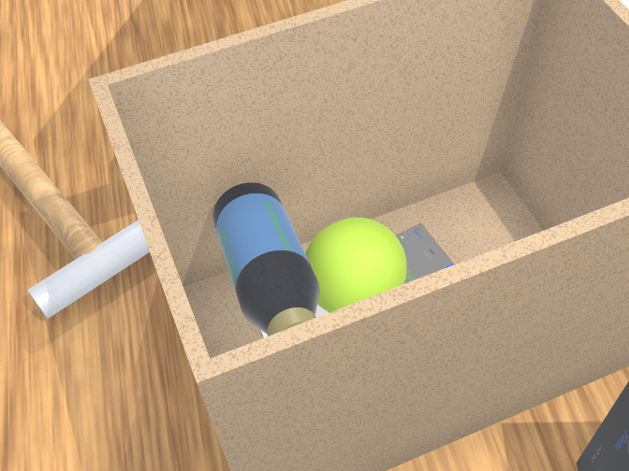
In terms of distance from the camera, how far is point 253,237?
496mm

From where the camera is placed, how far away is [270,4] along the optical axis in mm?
817

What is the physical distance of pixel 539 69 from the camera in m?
0.56

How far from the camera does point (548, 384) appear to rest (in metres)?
0.53

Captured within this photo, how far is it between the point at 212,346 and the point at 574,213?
0.923ft

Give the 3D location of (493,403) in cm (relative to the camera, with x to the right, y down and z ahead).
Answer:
(11.5, 10.8, 51.7)

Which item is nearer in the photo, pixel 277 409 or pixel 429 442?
pixel 277 409

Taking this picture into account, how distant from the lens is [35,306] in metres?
0.62

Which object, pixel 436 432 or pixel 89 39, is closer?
pixel 436 432

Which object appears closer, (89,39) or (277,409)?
(277,409)

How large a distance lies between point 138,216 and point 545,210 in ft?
1.16

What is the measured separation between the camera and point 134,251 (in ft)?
2.05

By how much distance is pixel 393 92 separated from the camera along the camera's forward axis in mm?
545

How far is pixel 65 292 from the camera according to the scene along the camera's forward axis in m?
0.60

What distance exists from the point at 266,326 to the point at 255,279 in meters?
0.03

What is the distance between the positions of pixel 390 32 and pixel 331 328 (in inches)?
8.92

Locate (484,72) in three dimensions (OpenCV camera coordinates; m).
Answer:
(0.119, -0.115, 0.566)
